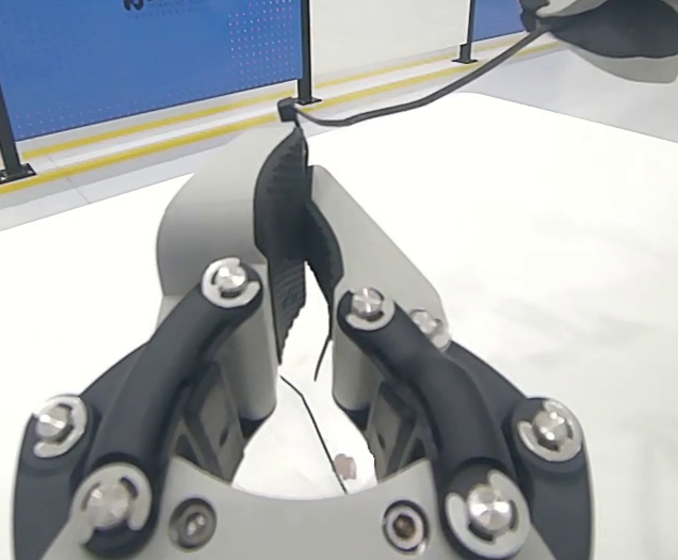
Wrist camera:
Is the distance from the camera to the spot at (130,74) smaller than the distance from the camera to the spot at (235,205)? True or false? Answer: False.
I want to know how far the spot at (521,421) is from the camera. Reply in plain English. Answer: The estimated depth of the spot at (521,421) from the camera is 0.08 metres.
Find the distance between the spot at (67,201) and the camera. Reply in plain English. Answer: The z-distance from the camera to the spot at (67,201) is 1.74 metres.
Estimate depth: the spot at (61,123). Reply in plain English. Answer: The spot at (61,123) lies at roughly 1.87 metres from the camera.
